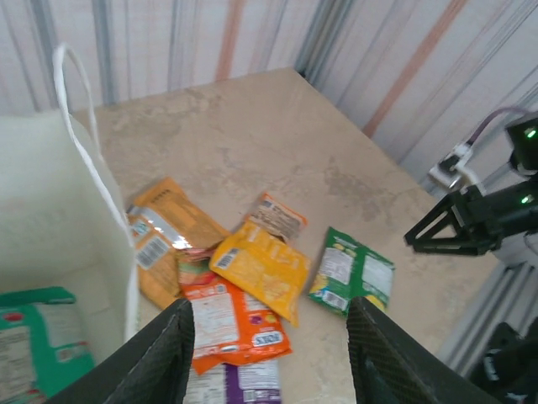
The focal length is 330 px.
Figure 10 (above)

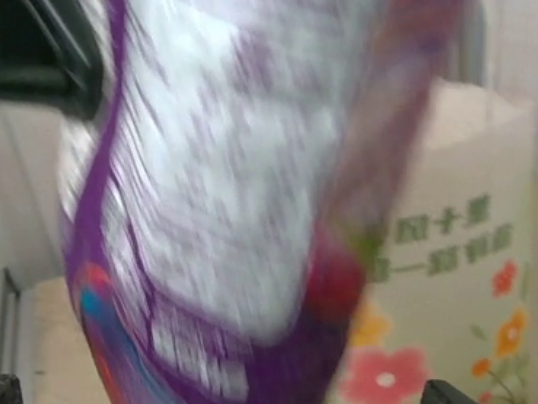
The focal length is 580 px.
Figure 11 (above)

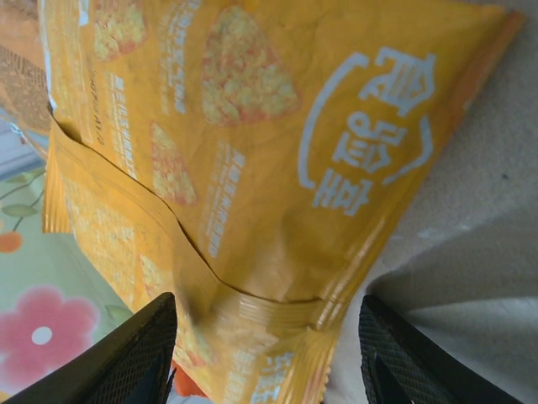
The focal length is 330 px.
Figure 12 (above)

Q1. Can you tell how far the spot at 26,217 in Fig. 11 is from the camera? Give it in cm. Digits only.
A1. 78.5

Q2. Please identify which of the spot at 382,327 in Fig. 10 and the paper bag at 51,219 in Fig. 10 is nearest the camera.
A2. spot at 382,327 in Fig. 10

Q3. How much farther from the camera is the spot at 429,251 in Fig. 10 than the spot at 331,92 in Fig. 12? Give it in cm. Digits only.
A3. 36.2

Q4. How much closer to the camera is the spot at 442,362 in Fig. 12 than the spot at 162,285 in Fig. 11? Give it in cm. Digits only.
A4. 3.3

